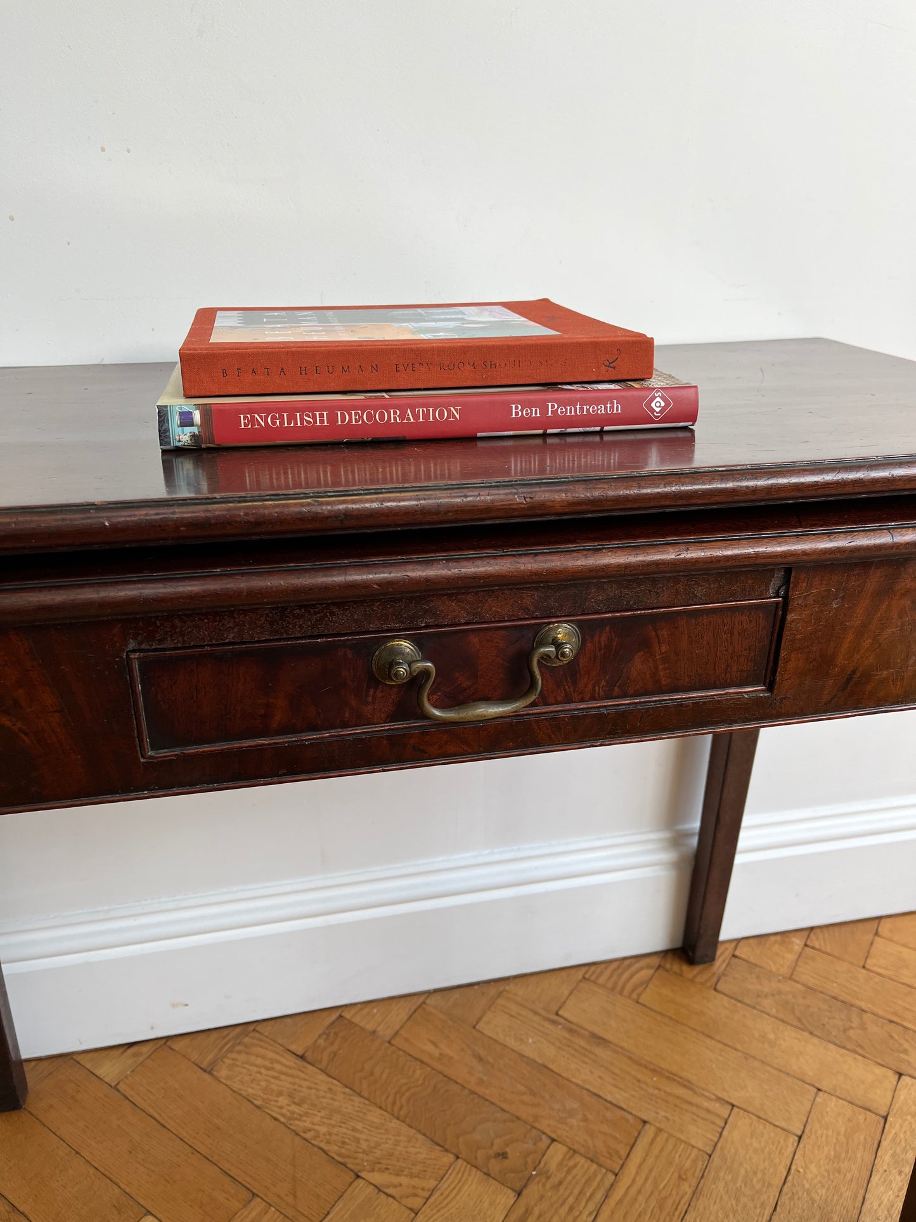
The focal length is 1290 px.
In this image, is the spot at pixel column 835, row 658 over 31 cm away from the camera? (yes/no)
Yes.
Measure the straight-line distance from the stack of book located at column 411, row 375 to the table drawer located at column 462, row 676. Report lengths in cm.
Roughly 15.9 cm.
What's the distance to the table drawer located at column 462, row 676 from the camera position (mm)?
Roughly 665 mm.
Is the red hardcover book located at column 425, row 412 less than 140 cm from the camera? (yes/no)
Yes.
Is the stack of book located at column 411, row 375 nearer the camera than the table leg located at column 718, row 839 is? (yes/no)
Yes.
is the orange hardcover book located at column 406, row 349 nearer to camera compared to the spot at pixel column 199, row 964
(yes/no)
Yes.
